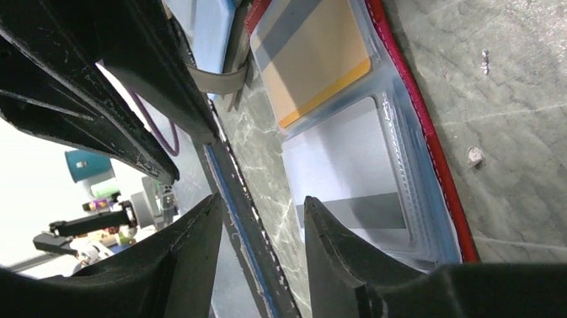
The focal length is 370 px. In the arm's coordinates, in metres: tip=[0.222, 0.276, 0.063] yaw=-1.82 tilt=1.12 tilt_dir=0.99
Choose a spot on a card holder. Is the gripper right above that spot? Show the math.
Card holder: pixel (364, 156)
Where the gripper would land: (335, 178)
Offset right in the picture ≈ 0.014 m
Offset up in the picture ≈ 0.020 m
Picture right, in the arm's axes = (cos(yaw), sin(yaw)) = (cos(-1.82), sin(-1.82)) = (-0.247, -0.969)
Picture up, in the arm's axes = (-sin(yaw), cos(yaw)) = (0.969, -0.247)
Move = offset right × picture right + offset up × picture up = 0.014 × (-0.247, -0.969) + 0.020 × (0.969, -0.247) = (0.016, -0.019) m
Goal = tip + move = (0.222, 0.276) + (0.016, -0.019) = (0.238, 0.257) m
Distance to move = √(0.016² + (-0.019)²) = 0.025 m
Lined up (within 0.02 m)? 0.025 ≥ 0.02, so no
